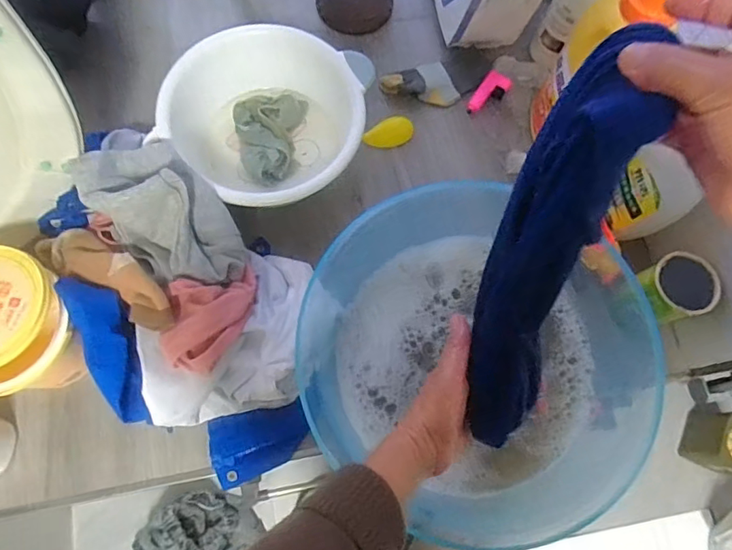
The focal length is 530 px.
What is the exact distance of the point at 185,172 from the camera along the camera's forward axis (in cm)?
58.8

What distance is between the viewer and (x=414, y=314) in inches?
24.89

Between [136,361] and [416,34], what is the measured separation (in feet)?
2.018

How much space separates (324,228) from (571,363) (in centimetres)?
35.9

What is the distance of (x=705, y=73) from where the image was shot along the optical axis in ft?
0.821

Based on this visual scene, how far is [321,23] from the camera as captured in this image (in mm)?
814

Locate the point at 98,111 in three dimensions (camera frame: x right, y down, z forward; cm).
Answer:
(-37.9, -23.1, 74.4)

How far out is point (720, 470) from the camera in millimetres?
1155

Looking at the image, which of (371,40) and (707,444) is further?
(707,444)

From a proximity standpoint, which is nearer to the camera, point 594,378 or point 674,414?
point 594,378

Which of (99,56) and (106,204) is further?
(99,56)

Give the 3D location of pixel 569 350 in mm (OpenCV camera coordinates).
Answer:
(242, 89, 626)

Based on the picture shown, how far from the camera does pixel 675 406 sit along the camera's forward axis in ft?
3.913

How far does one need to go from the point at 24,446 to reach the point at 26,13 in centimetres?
56.3

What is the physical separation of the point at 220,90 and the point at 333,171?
0.213 meters

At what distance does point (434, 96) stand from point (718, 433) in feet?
3.213

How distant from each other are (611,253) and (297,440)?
423 millimetres

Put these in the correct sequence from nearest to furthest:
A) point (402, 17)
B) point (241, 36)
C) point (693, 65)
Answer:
1. point (693, 65)
2. point (241, 36)
3. point (402, 17)

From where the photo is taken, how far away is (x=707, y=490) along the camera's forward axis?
118.4 centimetres

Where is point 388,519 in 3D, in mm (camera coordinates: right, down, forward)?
(16, 174, 376)

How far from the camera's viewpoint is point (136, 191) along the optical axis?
1.770ft

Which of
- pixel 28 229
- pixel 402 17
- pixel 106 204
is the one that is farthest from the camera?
pixel 402 17

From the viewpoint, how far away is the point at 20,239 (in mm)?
605
